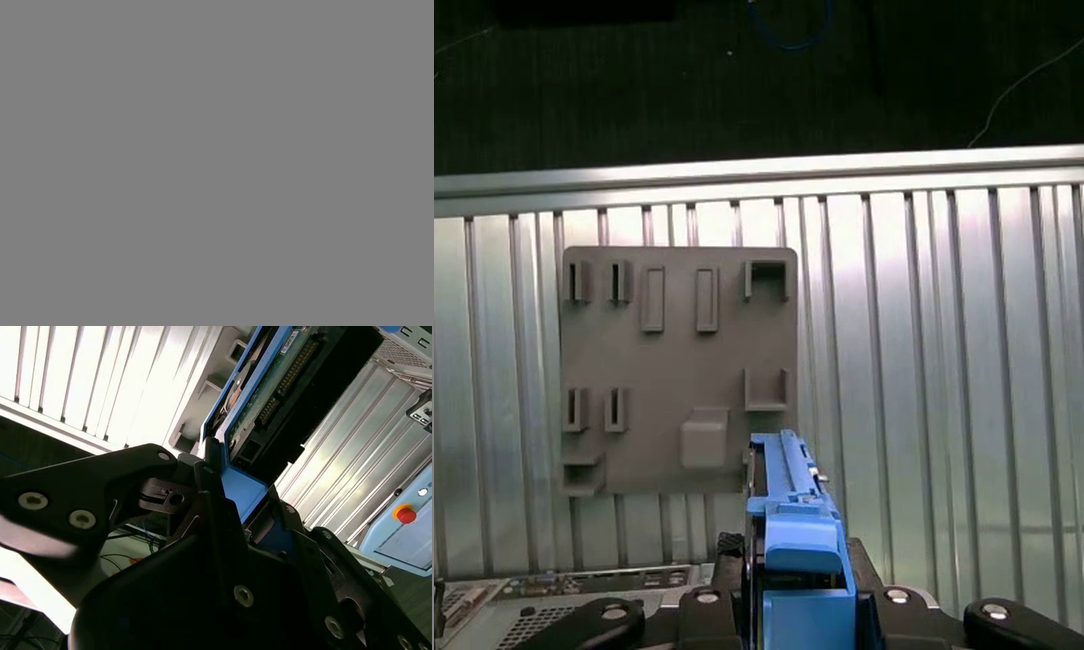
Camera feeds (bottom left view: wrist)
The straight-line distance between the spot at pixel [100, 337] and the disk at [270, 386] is 40 centimetres.
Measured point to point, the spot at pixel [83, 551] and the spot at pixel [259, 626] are 5 centimetres apart.
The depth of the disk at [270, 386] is 12 centimetres.
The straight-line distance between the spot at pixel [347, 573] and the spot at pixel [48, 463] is 167 centimetres.
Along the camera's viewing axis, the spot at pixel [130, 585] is 6 centimetres out.
